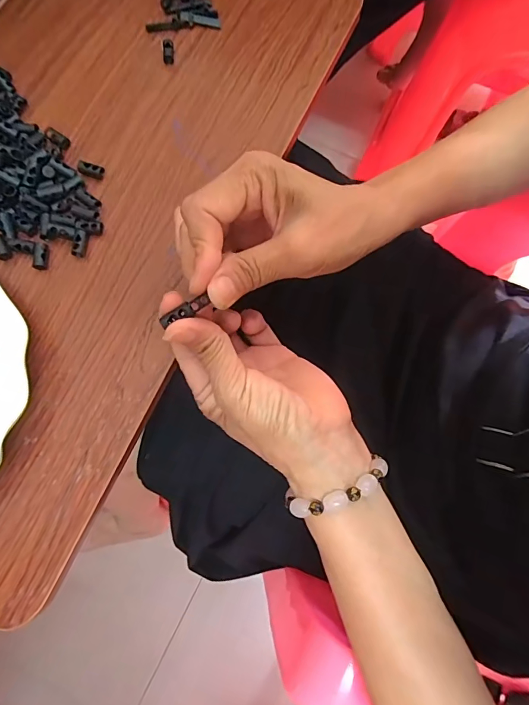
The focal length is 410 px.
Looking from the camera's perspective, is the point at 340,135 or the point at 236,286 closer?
the point at 236,286

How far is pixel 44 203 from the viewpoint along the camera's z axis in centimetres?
29.6

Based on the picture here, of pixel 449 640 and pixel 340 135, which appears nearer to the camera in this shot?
pixel 449 640

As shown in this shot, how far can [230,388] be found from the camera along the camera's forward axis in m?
0.218

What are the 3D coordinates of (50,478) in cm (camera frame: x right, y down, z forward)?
(-13.8, 8.1, 26.1)

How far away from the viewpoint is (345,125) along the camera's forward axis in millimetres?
940

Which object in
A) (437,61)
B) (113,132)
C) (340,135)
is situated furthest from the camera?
(340,135)

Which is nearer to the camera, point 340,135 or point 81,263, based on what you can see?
point 81,263

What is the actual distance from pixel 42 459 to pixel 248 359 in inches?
5.84

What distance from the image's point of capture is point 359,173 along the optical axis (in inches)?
32.12

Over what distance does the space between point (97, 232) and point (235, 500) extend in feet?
0.820

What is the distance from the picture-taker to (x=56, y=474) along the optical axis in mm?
261

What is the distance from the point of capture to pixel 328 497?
0.222 metres

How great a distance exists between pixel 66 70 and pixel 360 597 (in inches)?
17.28

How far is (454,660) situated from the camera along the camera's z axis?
0.223m

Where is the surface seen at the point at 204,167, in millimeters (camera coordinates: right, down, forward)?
(-49, -151, 331)

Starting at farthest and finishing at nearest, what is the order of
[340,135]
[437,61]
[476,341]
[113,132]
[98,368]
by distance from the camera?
1. [340,135]
2. [437,61]
3. [476,341]
4. [113,132]
5. [98,368]

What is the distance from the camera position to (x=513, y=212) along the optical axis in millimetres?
383

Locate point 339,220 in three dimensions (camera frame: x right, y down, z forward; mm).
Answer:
(40, -71, 219)

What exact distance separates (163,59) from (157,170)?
0.105 meters

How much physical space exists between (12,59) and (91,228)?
6.76 inches

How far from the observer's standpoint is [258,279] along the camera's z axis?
22.2 centimetres
